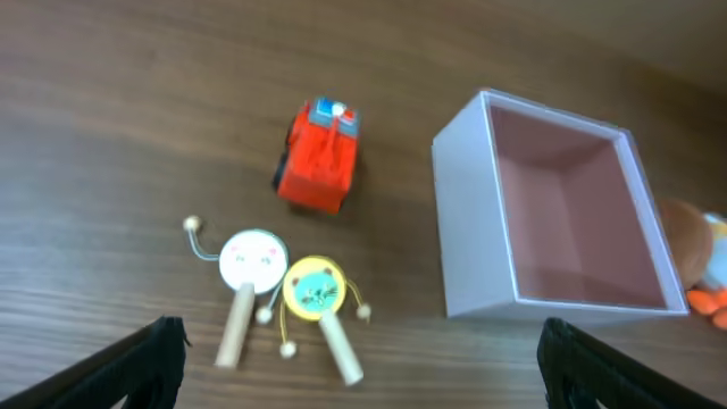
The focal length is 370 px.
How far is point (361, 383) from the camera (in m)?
0.285
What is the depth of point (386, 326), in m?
0.309
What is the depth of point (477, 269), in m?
0.302
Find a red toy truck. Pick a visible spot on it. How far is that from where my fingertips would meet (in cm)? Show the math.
Where the fingertips would meet: at (360, 335), depth ≈ 9.5 cm
Red toy truck: at (314, 175), depth ≈ 26.8 cm
Forward = object depth − fingertip depth = 26.8 − 9.5 = 17.3 cm
Right of the fingertips ≈ -3.5 cm
Down from the fingertips ≈ -5.5 cm
Total distance = √(forward² + right² + down²) = √(17.3² + (-3.5)² + (-5.5)²) = 18.5 cm
